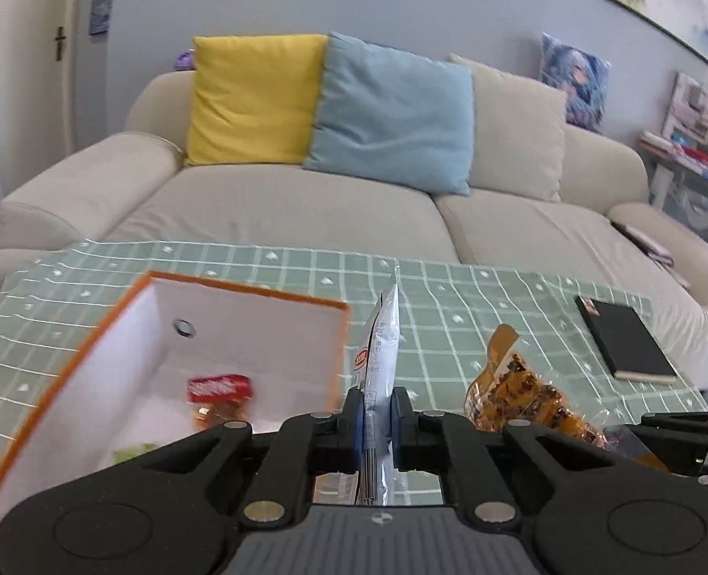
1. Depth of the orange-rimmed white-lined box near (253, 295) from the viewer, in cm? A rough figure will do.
36 cm
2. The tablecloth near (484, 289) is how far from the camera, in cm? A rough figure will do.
63 cm
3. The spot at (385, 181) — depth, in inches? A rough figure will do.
39 in
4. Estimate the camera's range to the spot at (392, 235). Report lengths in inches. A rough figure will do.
29 in
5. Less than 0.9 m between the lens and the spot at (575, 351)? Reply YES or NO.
YES
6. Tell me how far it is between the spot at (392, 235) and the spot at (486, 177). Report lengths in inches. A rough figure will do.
19 in
